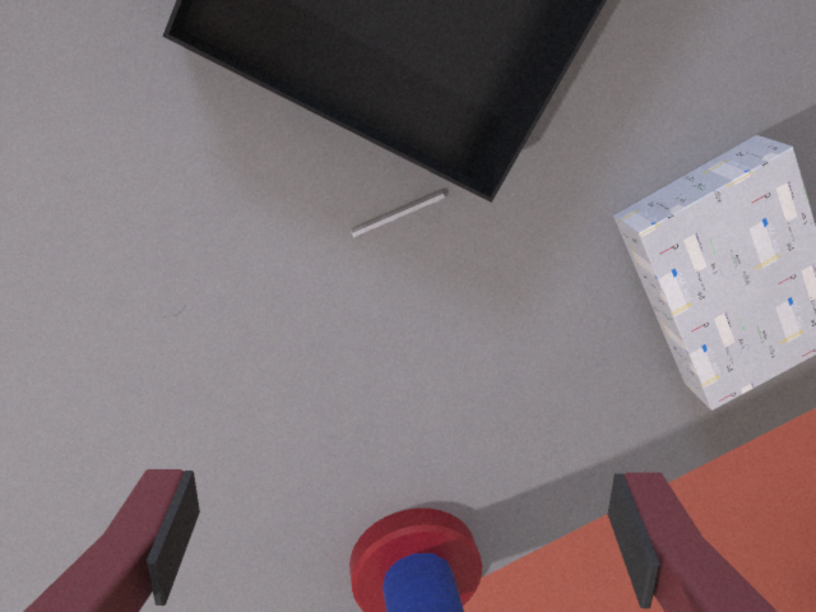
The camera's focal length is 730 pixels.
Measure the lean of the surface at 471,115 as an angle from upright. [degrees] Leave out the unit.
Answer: 90
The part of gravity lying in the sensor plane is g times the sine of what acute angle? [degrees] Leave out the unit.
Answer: 25
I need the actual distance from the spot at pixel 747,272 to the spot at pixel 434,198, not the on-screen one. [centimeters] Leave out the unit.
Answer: 18.5
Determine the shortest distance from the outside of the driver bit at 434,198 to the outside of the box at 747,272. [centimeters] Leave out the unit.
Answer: 10.2
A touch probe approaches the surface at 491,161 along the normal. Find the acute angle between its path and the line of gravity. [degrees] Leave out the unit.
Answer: 90
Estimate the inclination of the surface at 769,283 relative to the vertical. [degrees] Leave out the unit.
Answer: 90
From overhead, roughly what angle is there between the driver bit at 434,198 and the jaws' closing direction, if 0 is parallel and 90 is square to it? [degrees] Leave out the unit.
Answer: 22
